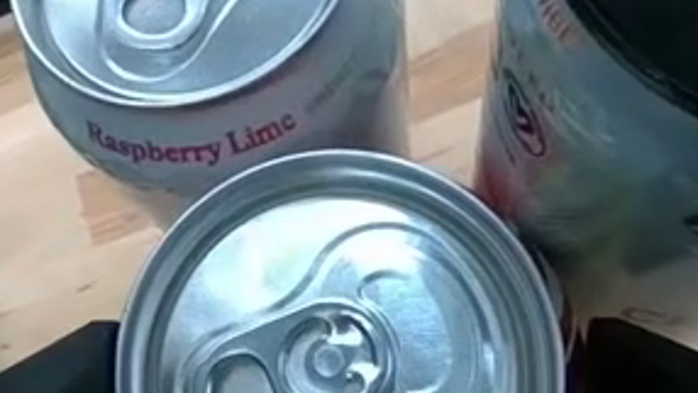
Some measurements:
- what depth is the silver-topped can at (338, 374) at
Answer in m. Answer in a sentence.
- That's 0.092 m.
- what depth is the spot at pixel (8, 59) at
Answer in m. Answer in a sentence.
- That's 0.245 m.
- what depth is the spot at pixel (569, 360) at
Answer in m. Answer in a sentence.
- That's 0.093 m.
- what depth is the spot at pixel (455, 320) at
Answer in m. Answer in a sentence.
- That's 0.094 m.
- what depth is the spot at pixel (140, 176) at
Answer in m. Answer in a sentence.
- That's 0.115 m.
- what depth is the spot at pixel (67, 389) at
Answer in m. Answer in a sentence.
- That's 0.081 m.
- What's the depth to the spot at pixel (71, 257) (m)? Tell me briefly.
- Depth: 0.224 m.
